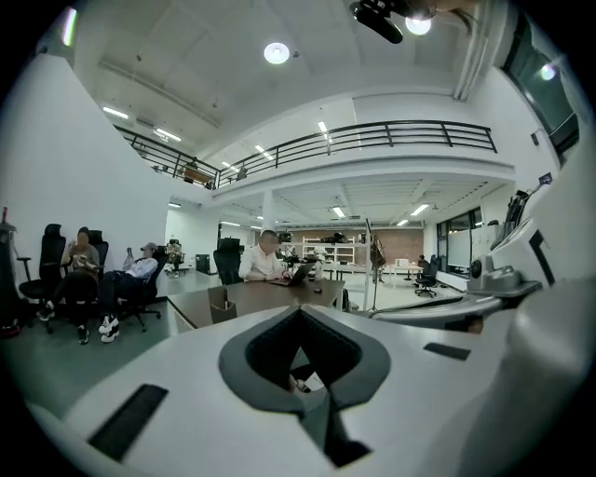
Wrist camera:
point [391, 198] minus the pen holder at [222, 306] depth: 3.0 m
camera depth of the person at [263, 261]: 1.5 m
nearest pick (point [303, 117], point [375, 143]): point [375, 143]
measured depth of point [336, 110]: 3.8 m
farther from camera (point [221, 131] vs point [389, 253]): point [389, 253]
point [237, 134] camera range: 4.0 m
